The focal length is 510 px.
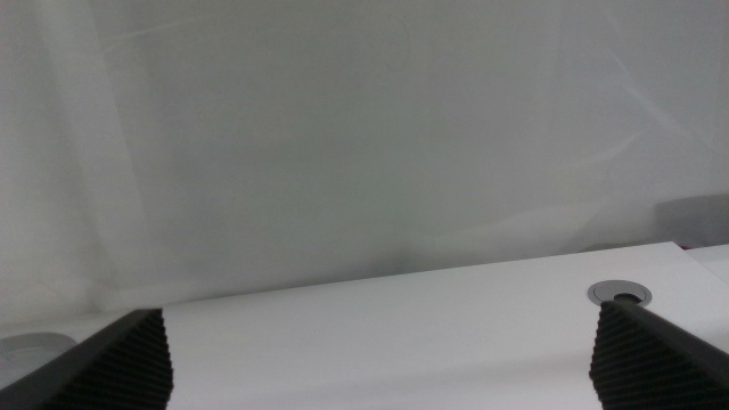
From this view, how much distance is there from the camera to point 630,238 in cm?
65.0

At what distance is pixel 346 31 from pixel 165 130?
21.6 cm

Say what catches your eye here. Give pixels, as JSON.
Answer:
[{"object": "round grey grommet", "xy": [621, 295]}]

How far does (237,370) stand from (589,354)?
310mm

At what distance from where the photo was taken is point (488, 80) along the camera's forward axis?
556mm

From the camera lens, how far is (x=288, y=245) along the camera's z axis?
0.607 metres

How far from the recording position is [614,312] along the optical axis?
0.112m

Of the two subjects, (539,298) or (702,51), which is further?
(702,51)

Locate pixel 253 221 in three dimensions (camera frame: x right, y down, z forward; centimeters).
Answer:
(-12.8, 2.0, 59.2)

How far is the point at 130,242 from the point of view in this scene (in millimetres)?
588

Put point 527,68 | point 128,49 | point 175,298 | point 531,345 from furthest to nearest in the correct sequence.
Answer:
point 175,298 > point 527,68 > point 128,49 > point 531,345

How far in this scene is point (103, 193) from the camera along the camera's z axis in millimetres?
565

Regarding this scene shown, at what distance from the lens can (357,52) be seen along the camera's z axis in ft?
1.754

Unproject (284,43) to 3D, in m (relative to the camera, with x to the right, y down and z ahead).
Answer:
(-0.082, -0.163, 0.527)

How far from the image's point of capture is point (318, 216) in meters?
0.597

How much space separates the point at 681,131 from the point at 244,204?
0.515m

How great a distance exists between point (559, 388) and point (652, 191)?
342mm

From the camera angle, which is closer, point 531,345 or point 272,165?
point 531,345
